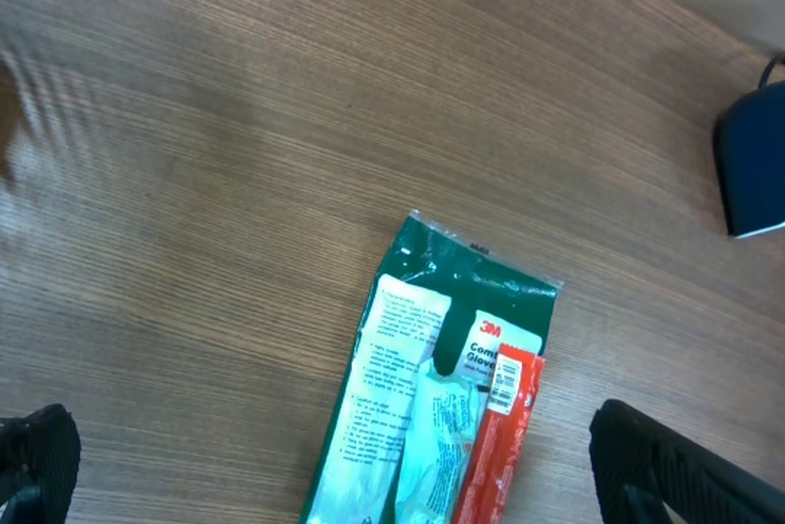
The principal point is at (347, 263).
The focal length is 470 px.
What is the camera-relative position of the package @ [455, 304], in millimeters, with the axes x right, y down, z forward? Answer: (73, 27, 315)
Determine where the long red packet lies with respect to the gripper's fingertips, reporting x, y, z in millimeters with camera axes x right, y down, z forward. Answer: (117, 41, 226)
